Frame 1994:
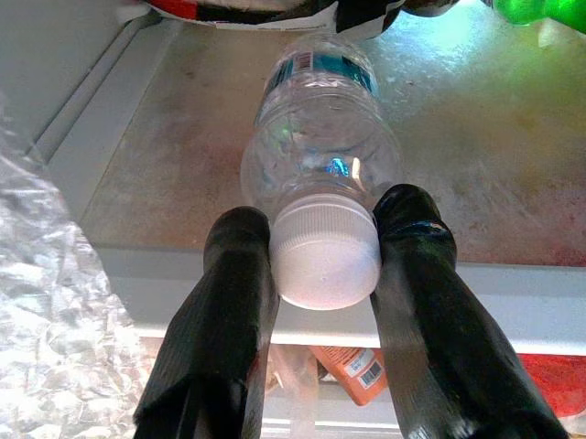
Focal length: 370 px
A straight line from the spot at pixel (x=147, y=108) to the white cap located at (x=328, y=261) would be 0.180 meters long.
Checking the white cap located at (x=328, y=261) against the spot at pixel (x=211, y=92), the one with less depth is the white cap located at (x=328, y=261).
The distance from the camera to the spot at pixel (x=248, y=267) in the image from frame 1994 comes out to 0.077 meters.
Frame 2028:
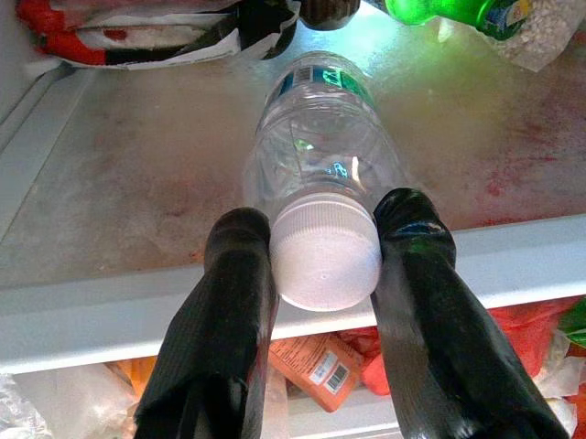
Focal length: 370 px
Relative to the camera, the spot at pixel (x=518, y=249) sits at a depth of 0.147 meters.
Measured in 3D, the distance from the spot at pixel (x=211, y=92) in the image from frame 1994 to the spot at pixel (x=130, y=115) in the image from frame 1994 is 0.050 meters.
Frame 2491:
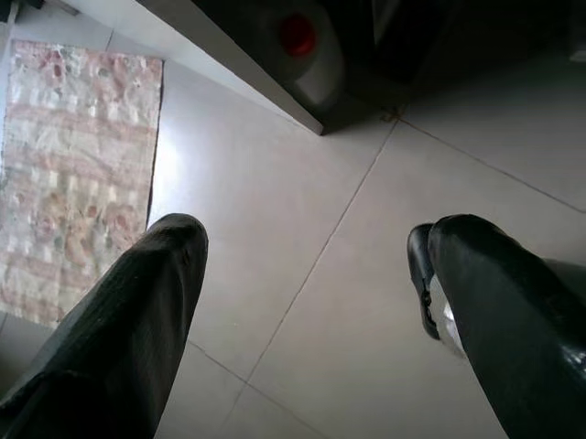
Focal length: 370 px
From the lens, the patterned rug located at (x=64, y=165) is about 0.816 meters away.
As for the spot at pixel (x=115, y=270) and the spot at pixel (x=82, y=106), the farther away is the spot at pixel (x=82, y=106).
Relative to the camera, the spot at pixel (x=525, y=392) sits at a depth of 0.066 meters.
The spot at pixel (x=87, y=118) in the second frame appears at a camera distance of 0.249 meters.
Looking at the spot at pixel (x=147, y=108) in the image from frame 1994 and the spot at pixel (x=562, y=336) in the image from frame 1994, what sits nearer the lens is the spot at pixel (x=562, y=336) in the image from frame 1994.
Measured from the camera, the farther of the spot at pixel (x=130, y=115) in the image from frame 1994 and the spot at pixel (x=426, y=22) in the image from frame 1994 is the spot at pixel (x=426, y=22) in the image from frame 1994.
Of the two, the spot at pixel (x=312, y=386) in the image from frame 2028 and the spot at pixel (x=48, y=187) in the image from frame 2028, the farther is the spot at pixel (x=312, y=386) in the image from frame 2028.
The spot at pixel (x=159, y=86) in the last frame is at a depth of 0.741 meters.
